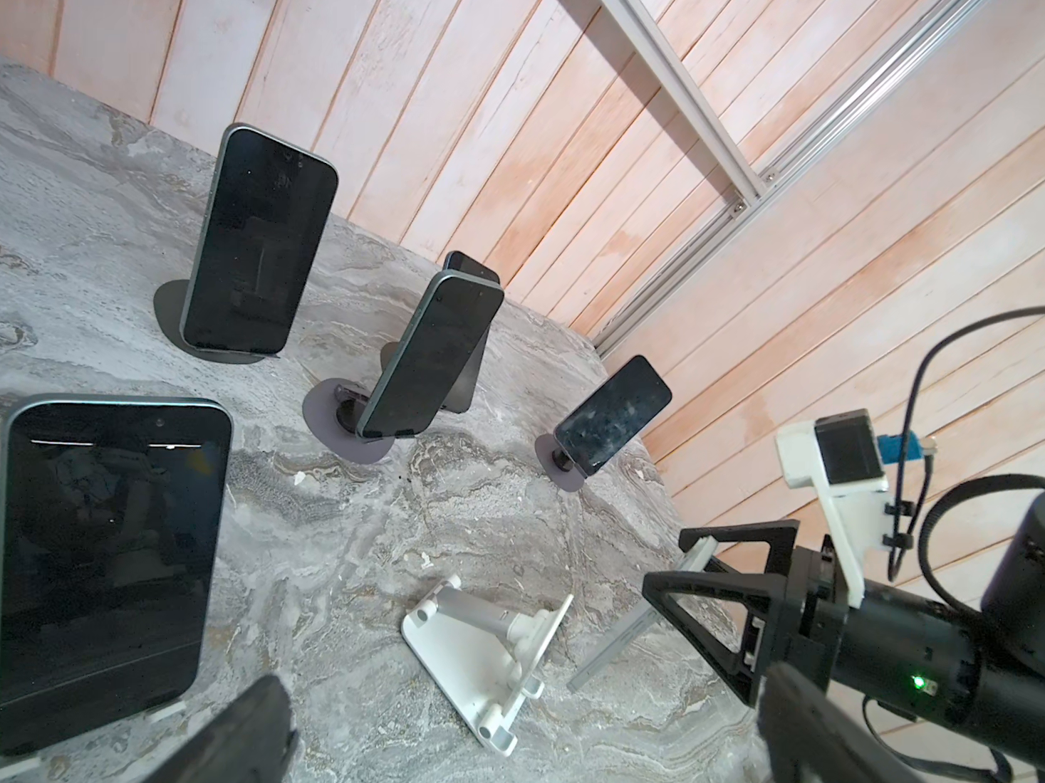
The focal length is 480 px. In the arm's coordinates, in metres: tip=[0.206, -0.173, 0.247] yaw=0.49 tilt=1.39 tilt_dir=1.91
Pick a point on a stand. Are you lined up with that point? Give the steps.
Stand: at (483, 649)
Where the gripper would land, going straight down: below the picture
Error right in the picture: about 0.149 m
Error up in the picture: about 0.145 m
Picture right, in the arm's axes = (cos(yaw), sin(yaw)) = (cos(0.49), sin(0.49)) = (0.882, 0.471)
Picture up, in the arm's axes = (-sin(yaw), cos(yaw)) = (-0.471, 0.882)
Move = error right * picture right + error up * picture up = 0.149 * (0.882, 0.471) + 0.145 * (-0.471, 0.882) = (0.063, 0.198) m
Goal = tip + move = (0.206, -0.173) + (0.063, 0.198) = (0.269, 0.025) m
Length of the move = sqrt(0.063^2 + 0.198^2) = 0.208 m
Lined up (within 0.02 m)? 0.208 >= 0.02, so no
